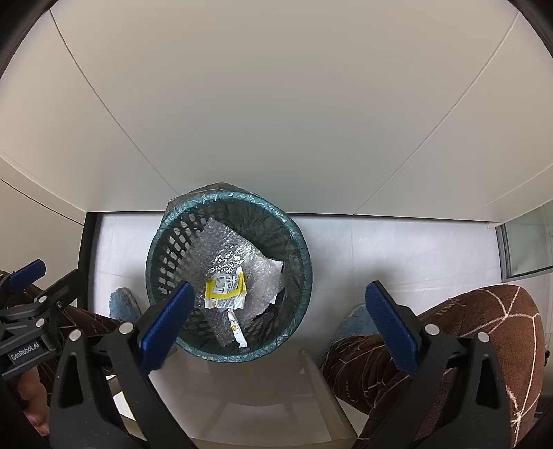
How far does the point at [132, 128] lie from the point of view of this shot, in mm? Somewhere near 197 millimetres.
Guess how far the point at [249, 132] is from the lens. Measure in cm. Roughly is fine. About 23 centimetres.
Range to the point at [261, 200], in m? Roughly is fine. Roughly 0.34 metres from the viewpoint.
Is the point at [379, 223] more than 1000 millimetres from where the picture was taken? No
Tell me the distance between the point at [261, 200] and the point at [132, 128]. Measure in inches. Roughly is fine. Somewhere around 9 inches.
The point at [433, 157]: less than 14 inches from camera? Yes
